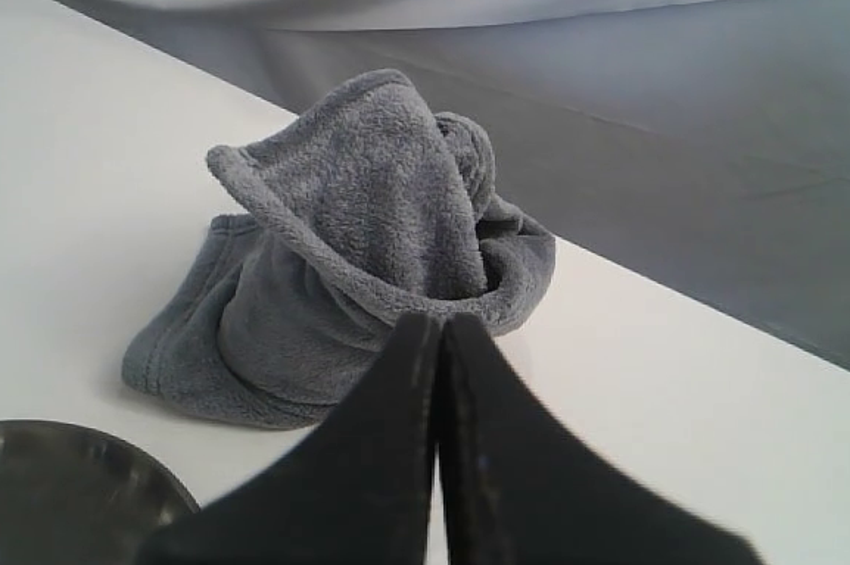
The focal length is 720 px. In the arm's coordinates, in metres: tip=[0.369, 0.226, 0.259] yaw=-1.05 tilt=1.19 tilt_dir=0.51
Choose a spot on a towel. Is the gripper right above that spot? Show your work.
Towel: at (351, 247)
Where the gripper would land: below the picture
Gap right in the picture ≈ -0.030 m
Gap up in the picture ≈ 0.196 m
Picture right, in the arm's axes = (cos(yaw), sin(yaw)) = (cos(-1.05), sin(-1.05)) = (0.498, -0.867)
Picture up, in the arm's axes = (-sin(yaw), cos(yaw)) = (0.867, 0.498)
Move = gap right × picture right + gap up × picture up = -0.030 × (0.498, -0.867) + 0.196 × (0.867, 0.498) = (0.155, 0.124) m
Target = tip + move = (0.369, 0.226) + (0.155, 0.124) = (0.524, 0.350) m
Distance to move = √(0.155² + 0.124²) = 0.198 m
Lined up (within 0.02 m)? 0.198 ≥ 0.02, so no
